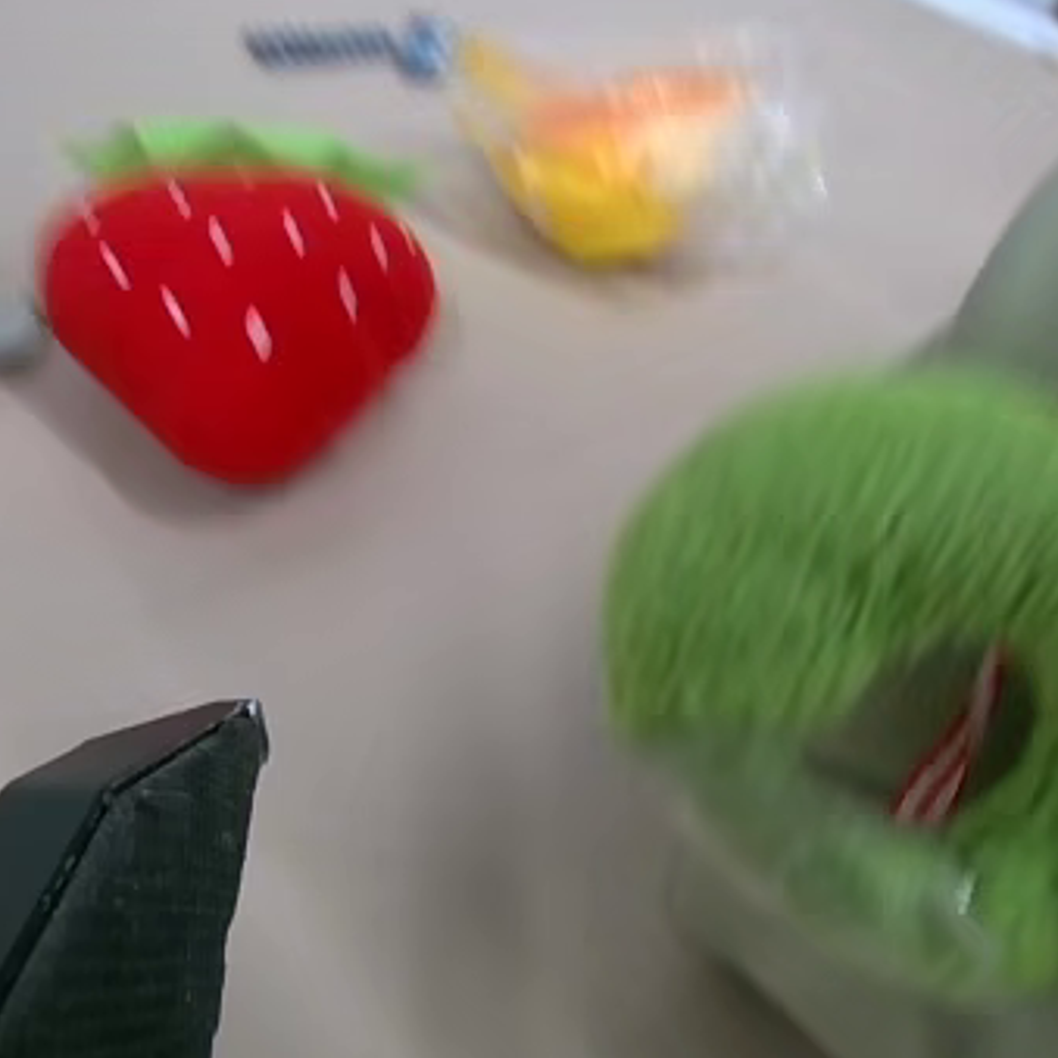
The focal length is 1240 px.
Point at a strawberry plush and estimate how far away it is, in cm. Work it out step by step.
Pixel: (241, 307)
Edge pixels: (130, 181), (359, 411)
Size in the image = sqrt((359 - 130)**2 + (411 - 181)**2) = 325 px
Physical size ~ 7.2 cm
Depth = focal length * physical size / size in the image = 1240 * 7.2 / 325 = 27.5 cm
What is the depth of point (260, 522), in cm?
27.3
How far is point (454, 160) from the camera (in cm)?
42.4
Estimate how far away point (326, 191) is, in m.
0.285
